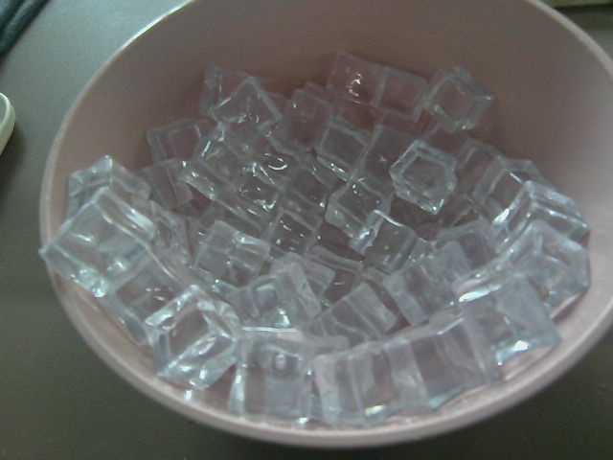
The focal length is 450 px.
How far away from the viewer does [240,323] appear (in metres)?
0.149

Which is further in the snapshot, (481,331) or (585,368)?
(585,368)

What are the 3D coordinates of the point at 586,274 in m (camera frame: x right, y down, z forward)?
(0.087, 0.013, 0.138)

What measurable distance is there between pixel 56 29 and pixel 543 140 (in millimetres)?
381

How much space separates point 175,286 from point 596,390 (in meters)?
0.181

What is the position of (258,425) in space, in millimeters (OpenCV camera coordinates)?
(-12, 48, 110)

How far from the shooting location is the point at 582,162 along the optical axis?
0.163m

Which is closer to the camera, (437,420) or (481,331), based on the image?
(437,420)

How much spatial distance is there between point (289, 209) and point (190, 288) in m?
0.071

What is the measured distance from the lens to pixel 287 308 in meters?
0.156

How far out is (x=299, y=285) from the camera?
160mm

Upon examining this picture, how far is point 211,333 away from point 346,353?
1.61 inches

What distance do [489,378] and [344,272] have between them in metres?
0.073

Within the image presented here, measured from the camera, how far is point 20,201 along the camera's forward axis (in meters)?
0.278

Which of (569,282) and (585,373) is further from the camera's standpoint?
(585,373)

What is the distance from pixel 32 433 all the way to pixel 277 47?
0.218 metres

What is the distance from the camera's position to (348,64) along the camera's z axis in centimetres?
22.3

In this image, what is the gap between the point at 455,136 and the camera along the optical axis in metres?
0.204

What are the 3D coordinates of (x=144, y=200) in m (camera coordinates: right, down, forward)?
(-0.061, -0.012, 0.167)

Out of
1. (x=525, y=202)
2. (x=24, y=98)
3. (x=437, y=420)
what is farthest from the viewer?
(x=24, y=98)

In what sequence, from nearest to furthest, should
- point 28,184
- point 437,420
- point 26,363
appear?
1. point 437,420
2. point 26,363
3. point 28,184

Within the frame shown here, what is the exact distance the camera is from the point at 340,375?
13.0cm

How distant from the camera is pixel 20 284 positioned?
24.9 cm
